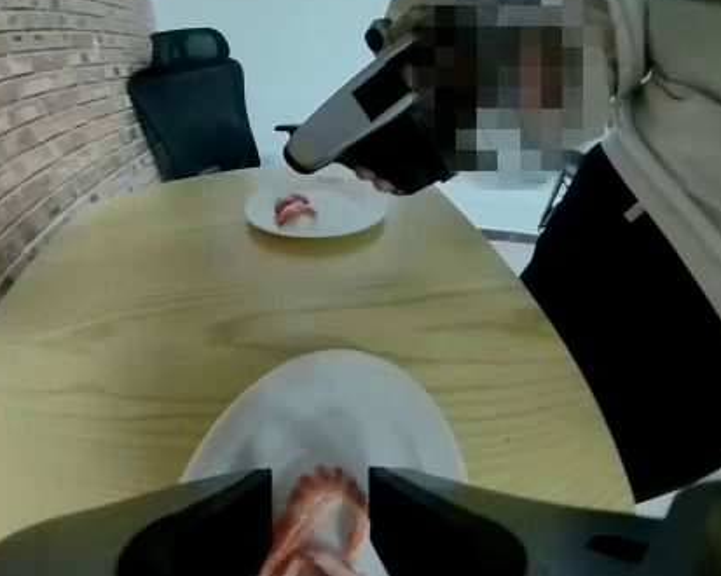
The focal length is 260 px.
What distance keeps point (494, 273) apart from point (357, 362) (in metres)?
0.171

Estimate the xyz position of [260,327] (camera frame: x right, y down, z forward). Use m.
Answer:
(-0.068, 0.026, 0.169)

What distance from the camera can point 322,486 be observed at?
0.336 feet

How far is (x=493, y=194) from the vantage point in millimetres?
1706

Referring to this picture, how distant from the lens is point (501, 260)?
0.844ft

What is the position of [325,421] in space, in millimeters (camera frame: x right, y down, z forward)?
(-17, 69, 123)

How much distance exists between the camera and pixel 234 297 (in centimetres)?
18.8

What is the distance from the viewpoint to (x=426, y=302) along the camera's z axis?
201mm

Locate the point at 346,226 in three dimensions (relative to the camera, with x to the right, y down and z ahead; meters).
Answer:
(-0.013, -0.063, 0.268)

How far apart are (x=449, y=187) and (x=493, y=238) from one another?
55.6 cm

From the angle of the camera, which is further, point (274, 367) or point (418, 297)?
point (418, 297)

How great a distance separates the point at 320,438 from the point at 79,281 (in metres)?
0.302

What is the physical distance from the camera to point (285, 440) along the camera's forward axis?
0.112 m

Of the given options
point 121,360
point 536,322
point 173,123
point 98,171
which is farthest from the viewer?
point 173,123

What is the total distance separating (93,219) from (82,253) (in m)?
0.127

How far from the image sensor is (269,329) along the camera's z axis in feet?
0.553

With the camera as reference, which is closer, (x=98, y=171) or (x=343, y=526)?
(x=343, y=526)

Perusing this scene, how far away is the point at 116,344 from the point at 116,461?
9.3cm

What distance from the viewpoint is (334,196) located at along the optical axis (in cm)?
32.5

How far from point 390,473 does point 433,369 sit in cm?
8.6

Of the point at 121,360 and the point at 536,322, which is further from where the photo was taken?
the point at 536,322

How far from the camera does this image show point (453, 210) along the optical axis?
0.331 meters

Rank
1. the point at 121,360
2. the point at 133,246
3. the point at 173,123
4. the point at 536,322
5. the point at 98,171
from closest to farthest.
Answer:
1. the point at 121,360
2. the point at 536,322
3. the point at 133,246
4. the point at 98,171
5. the point at 173,123
